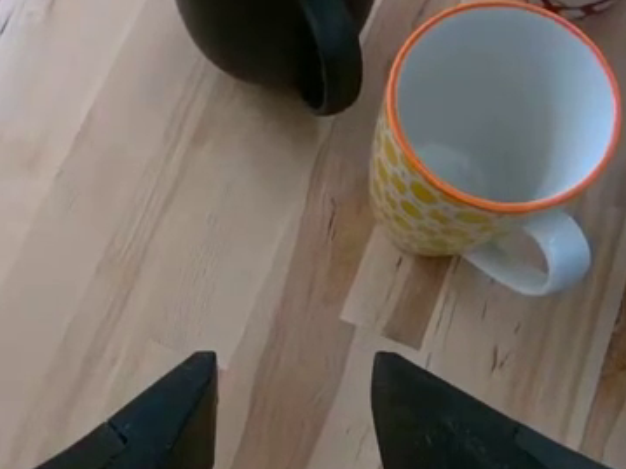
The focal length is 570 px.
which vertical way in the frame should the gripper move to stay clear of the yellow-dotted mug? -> down
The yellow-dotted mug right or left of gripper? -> right
